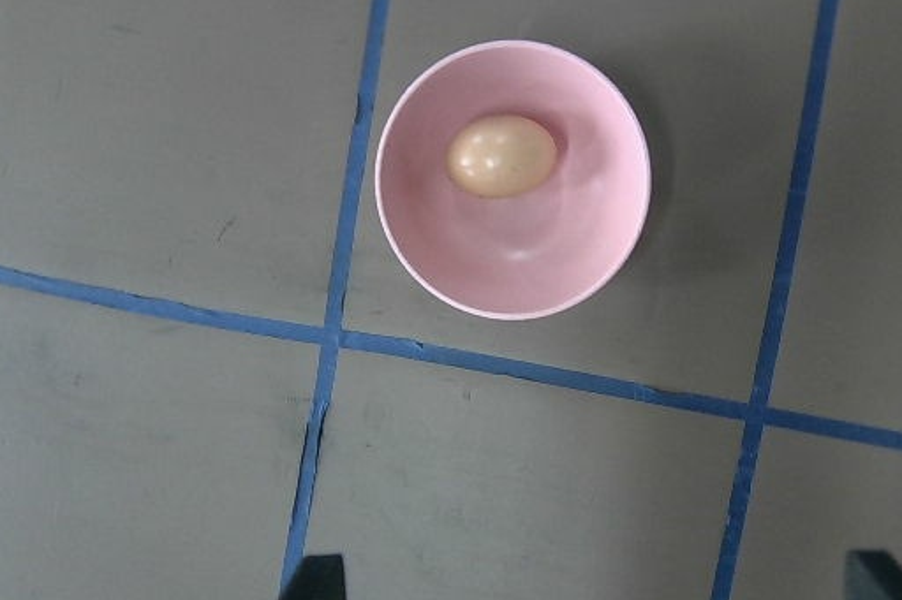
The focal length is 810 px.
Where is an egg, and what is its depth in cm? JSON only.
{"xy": [504, 153], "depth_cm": 41.6}
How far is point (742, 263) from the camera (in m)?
0.442
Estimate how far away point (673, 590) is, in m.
0.452
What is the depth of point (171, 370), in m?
0.474
